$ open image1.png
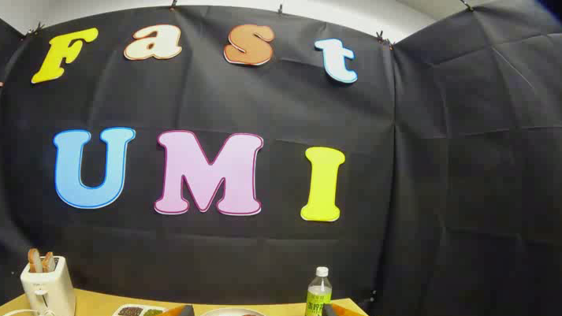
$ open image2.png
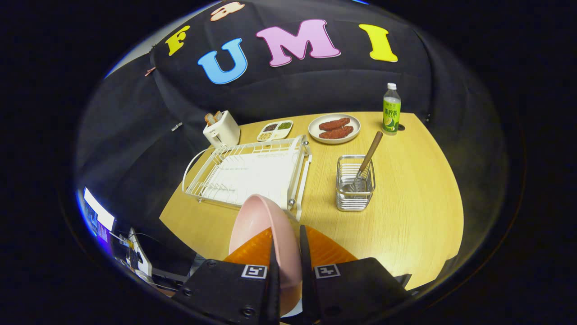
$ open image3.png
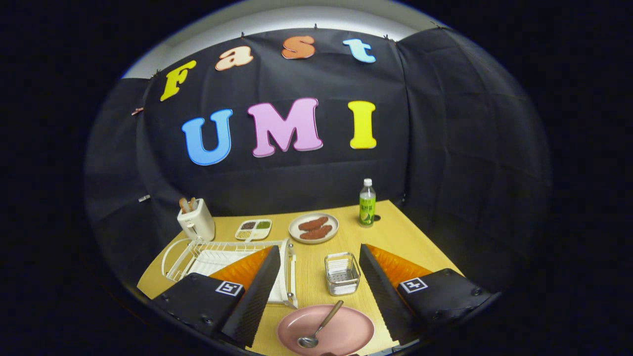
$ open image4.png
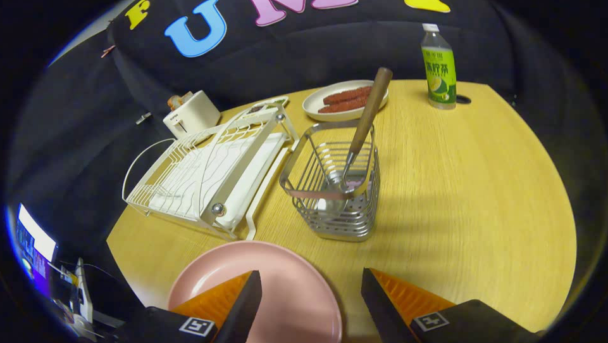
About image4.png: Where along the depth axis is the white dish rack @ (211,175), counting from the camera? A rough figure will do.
435 millimetres
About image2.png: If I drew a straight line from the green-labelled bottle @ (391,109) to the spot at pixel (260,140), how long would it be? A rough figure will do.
516 millimetres
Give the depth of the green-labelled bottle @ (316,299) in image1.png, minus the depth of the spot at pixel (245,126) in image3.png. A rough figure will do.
-173 millimetres
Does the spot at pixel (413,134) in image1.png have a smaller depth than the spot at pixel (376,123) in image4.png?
no
